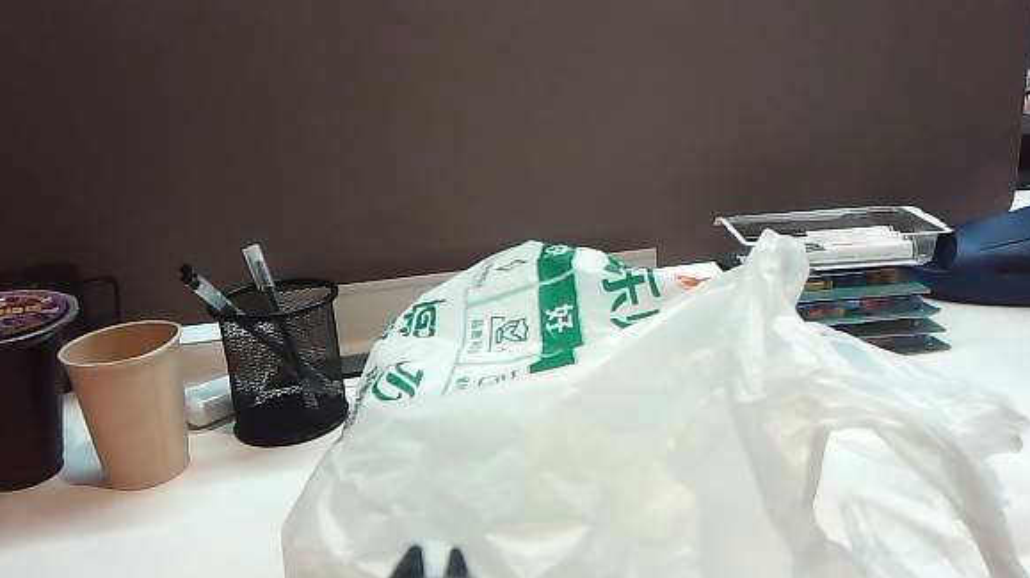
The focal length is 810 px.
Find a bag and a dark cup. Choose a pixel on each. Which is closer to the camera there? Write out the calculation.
Bag: at (657, 486), depth ≈ 33.2 cm
Dark cup: at (4, 386), depth ≈ 50.3 cm
Depths: 33.2 < 50.3
Answer: bag
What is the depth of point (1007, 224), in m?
0.748
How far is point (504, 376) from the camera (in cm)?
35.8
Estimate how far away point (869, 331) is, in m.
0.649
